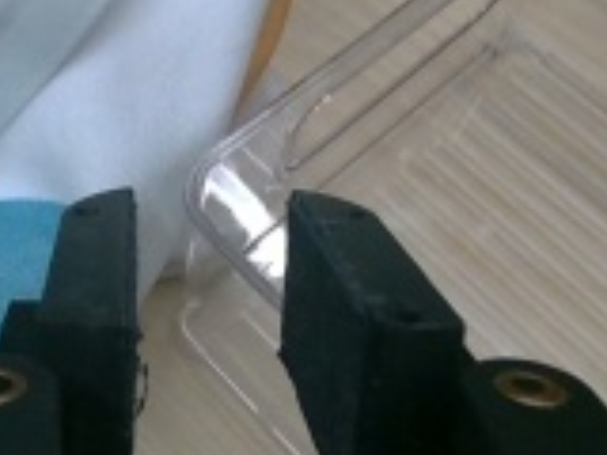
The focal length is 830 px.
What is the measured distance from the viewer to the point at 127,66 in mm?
175

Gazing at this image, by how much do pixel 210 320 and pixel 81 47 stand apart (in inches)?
3.29

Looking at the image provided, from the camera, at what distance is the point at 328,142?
0.827 ft

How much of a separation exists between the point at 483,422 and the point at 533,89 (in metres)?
0.218

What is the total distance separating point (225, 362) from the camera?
0.713 ft

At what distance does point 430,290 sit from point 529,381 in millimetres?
12

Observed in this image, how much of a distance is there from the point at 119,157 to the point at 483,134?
0.425 feet

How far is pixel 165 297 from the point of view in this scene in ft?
0.728

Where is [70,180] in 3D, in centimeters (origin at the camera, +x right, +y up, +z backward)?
(-5.0, 1.0, -17.3)

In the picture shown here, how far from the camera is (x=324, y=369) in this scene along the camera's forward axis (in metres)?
0.089

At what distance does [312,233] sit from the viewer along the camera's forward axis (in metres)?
0.094

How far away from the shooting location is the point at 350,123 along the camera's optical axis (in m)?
0.257

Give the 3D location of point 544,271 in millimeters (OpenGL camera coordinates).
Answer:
(65, -12, -246)

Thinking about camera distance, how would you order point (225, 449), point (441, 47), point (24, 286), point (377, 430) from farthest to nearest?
point (441, 47) → point (225, 449) → point (24, 286) → point (377, 430)

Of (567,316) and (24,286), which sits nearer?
(24,286)

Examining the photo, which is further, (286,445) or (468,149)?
(468,149)

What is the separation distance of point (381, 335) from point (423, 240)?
168 millimetres

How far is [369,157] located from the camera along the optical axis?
9.93 inches

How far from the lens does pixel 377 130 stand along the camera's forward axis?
25.7 cm

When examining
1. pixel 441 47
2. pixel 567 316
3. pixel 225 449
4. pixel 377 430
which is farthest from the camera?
pixel 441 47

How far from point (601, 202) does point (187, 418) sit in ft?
0.447

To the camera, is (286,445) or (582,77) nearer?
(286,445)

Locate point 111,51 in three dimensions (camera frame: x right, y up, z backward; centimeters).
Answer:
(-4.1, 3.8, -17.4)
